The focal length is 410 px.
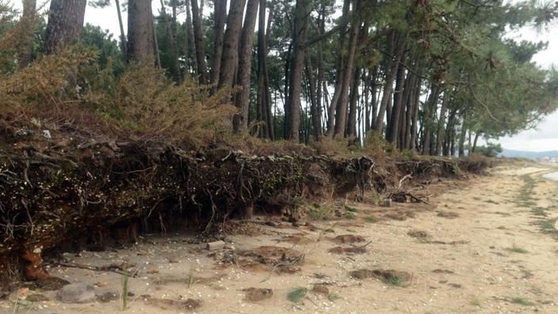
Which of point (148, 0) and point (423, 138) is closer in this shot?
point (148, 0)

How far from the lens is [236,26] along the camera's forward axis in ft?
24.0

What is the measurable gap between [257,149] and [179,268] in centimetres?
210

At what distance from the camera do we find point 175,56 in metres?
15.6

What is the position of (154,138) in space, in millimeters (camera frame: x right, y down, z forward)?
(-1142, -176, 3894)

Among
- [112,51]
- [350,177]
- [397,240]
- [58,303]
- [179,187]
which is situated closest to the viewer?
[58,303]

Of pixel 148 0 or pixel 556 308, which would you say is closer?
pixel 556 308

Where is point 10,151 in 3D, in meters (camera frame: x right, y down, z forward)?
(-1.76, -0.04, 2.84)

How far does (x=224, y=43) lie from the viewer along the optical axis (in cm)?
739

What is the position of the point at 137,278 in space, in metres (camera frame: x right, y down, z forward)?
(-1.14, 0.98, 3.43)

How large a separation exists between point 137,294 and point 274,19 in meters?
18.1

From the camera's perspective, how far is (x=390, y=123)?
712 inches

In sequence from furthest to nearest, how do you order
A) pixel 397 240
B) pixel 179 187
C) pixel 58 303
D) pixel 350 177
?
1. pixel 350 177
2. pixel 397 240
3. pixel 179 187
4. pixel 58 303

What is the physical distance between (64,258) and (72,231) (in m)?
0.22

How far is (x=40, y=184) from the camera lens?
300 centimetres

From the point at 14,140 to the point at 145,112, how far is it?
53.5 inches

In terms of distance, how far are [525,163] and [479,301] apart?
62.6 meters

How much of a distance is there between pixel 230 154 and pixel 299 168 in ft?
6.12

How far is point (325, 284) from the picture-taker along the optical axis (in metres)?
3.73

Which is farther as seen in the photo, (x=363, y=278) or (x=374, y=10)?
(x=374, y=10)

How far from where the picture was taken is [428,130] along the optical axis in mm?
25135

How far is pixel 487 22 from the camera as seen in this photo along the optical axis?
13.2 m

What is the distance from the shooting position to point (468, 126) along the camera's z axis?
17319 mm
